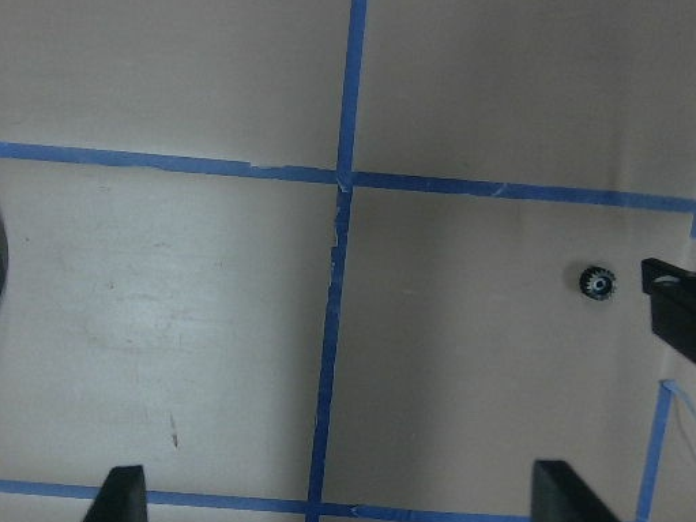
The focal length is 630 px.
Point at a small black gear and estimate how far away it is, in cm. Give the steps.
Location: (598, 281)
Edge pixels: (579, 283), (614, 283)
Apparent span = 614 - 579 = 35 px
Physical span ≈ 2.4 cm
Distance from the camera = focal length · physical span / apparent span = 630 · 2.4 / 35 = 43.2 cm
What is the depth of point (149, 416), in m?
0.44
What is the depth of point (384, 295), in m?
0.43
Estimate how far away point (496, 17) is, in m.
0.40
